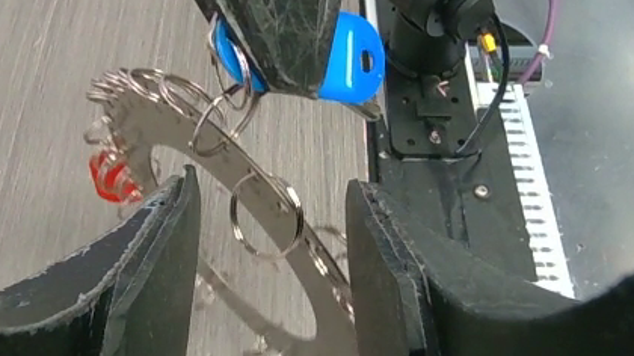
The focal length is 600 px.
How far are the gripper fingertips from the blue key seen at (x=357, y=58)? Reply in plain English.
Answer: The Euclidean distance from the gripper fingertips to the blue key seen at (x=357, y=58) is 1.5 inches.
